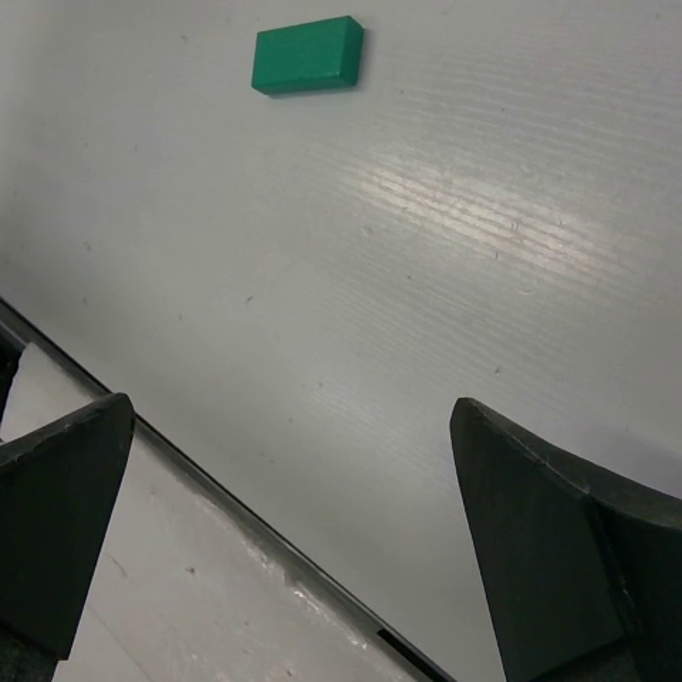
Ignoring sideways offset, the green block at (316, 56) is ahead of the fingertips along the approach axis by 20.5 cm.
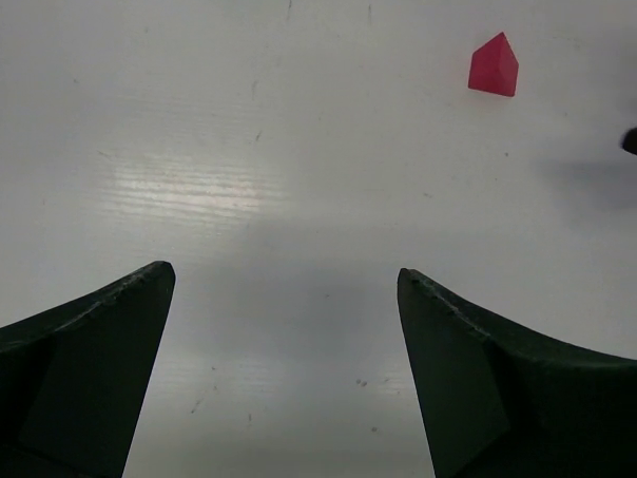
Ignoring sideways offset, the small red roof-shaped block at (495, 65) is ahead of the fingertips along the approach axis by 21.6 cm.
